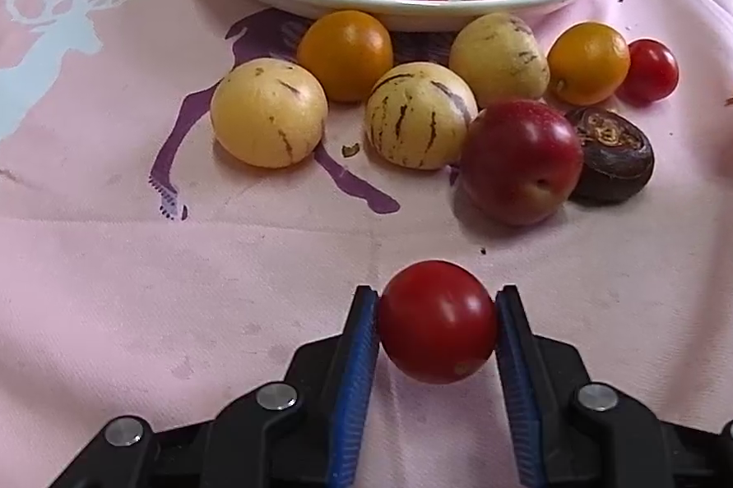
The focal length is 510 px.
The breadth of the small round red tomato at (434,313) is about 2.7 centimetres.
